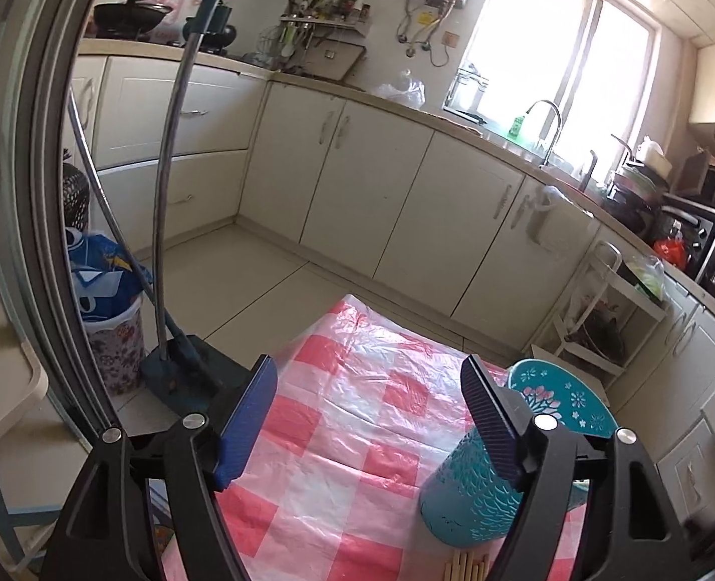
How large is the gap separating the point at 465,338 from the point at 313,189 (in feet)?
3.06

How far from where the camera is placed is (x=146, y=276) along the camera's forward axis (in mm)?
555

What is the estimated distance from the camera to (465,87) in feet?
4.41

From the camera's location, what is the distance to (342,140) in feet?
3.68

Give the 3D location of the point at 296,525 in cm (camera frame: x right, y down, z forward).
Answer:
(-5.0, 18.9, 19.1)

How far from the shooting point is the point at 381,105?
3.332ft

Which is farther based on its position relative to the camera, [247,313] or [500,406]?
[247,313]

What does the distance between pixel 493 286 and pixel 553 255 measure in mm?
280

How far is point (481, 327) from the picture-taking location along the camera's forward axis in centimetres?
125.8

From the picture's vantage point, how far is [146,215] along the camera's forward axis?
34.67 inches

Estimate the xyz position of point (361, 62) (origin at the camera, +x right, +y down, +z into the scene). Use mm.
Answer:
(10, -1285, 1394)

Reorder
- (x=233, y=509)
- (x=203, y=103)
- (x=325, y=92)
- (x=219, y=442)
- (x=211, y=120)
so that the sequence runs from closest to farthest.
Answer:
(x=219, y=442), (x=233, y=509), (x=203, y=103), (x=211, y=120), (x=325, y=92)

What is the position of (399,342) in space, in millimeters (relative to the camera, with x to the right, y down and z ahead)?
(60, 77, 443)

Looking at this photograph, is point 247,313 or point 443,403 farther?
point 247,313

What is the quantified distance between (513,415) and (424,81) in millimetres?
1758

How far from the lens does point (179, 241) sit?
3.764 feet

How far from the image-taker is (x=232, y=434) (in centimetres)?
7.3

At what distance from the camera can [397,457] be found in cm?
28.4

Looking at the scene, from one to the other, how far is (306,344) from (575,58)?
200.6 cm

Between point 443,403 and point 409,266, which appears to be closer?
point 443,403

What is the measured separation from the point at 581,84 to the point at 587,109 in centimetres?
15.7

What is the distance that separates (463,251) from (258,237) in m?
0.96

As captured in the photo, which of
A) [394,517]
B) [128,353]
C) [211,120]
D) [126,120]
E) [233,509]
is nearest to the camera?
[233,509]
